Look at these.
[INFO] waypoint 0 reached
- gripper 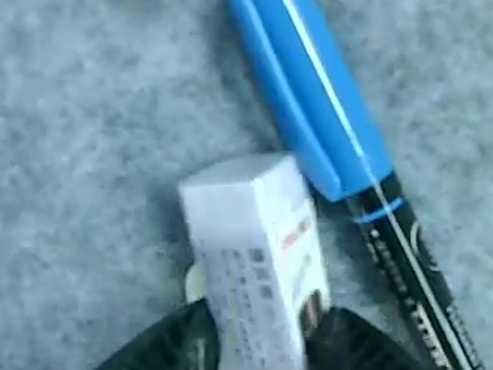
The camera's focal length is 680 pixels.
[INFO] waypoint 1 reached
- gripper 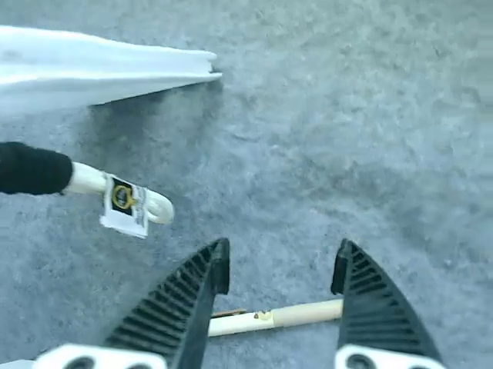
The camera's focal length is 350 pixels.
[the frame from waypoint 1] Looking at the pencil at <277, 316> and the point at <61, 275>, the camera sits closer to the pencil at <277, 316>.
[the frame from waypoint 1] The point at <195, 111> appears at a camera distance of 27.4 cm.
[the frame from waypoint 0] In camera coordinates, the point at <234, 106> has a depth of 11.7 cm.
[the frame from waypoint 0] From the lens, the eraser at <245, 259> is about 10.6 cm away.
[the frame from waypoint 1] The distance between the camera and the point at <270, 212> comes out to 23.6 cm.
